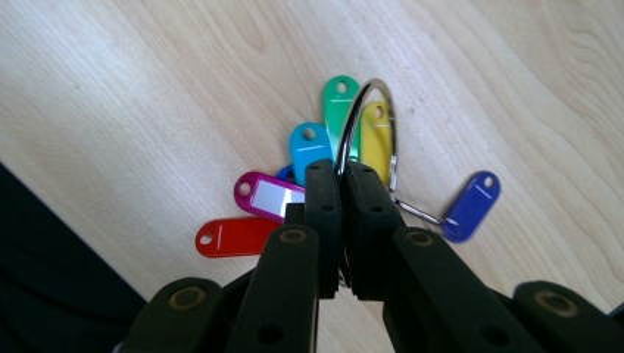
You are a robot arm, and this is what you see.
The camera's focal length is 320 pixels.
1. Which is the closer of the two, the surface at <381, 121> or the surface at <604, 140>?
the surface at <381, 121>
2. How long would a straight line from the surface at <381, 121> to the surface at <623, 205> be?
0.179 m
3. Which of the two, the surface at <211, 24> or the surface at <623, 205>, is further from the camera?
the surface at <623, 205>
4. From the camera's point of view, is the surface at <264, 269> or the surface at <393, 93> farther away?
the surface at <393, 93>
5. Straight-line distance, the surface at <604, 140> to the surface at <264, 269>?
0.239 m
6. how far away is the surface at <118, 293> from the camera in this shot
0.178 m
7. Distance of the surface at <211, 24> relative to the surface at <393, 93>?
0.100 m
